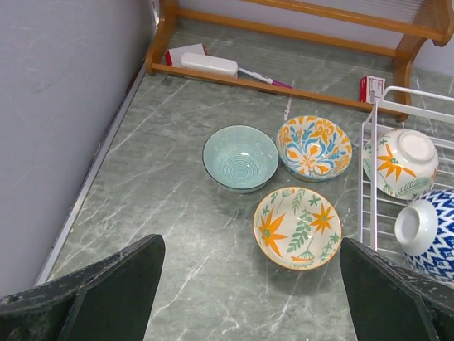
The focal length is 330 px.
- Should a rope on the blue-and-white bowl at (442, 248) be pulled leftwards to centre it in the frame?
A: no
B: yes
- B
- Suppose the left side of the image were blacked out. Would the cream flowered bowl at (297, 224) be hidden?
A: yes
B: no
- B
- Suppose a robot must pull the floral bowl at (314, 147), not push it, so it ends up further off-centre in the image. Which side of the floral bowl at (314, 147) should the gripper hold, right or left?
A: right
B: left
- A
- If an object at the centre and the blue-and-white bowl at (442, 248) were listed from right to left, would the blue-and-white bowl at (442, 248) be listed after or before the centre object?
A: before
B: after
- A
